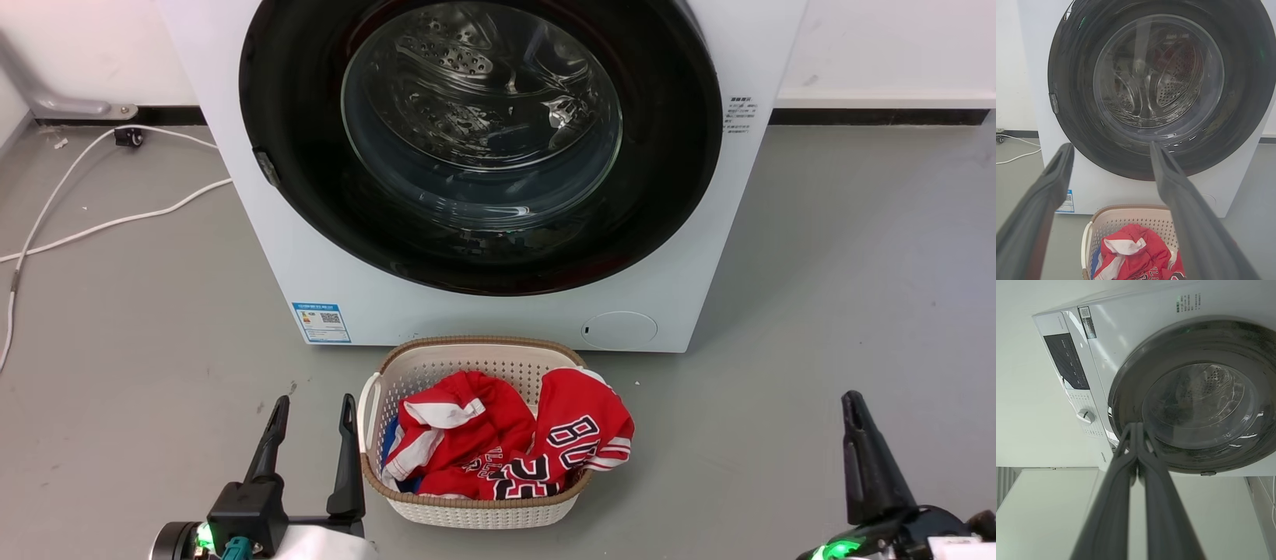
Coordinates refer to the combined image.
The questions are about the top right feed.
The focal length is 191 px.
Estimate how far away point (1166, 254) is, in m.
0.511
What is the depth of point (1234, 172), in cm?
56.9
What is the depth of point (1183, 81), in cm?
48.7
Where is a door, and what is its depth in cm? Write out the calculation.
Position in the image: (1068, 78)
Opposite edges: (1049, 90), (1273, 90)
Size in pixels = 1273 - 1049 = 224 px
True size ≈ 48.8 cm
Distance = focal length * true size / size in pixels = 191 * 48.8 / 224 = 41.6 cm
